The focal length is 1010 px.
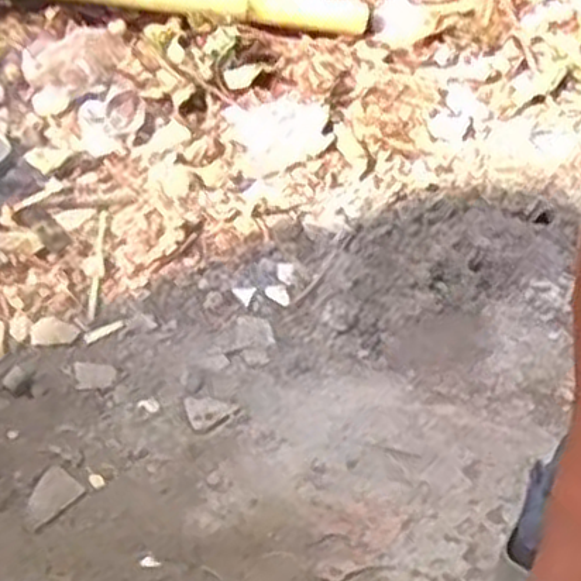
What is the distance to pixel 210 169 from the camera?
1.687 m

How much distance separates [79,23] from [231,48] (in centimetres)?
28.1

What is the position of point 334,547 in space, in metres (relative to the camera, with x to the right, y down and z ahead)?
(0.054, 0.308, 1.190)

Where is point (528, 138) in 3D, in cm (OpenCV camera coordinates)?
(40.5, -25.3, 183.5)

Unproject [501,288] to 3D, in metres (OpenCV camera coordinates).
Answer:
(0.308, 0.001, 1.531)

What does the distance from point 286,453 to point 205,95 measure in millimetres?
770

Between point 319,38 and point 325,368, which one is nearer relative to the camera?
point 325,368

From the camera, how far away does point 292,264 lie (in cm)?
154.6

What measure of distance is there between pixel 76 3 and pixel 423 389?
102.6 centimetres

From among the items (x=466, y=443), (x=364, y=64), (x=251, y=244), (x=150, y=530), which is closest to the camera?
(x=150, y=530)

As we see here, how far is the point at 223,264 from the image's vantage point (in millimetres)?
1530

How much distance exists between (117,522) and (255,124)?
2.678ft

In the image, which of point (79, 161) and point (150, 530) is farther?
point (79, 161)

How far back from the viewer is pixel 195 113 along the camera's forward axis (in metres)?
1.782

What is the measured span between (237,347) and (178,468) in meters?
0.224

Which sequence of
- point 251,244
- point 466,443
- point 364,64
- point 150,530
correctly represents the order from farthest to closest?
1. point 364,64
2. point 251,244
3. point 466,443
4. point 150,530

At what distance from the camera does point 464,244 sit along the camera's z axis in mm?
1591

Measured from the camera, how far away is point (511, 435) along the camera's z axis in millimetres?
1353

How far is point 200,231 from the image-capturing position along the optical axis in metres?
1.563

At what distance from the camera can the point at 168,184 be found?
164.5 cm

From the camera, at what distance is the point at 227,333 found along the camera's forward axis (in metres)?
1.441

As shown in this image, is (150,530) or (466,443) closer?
(150,530)

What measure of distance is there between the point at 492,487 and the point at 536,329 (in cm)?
29.7
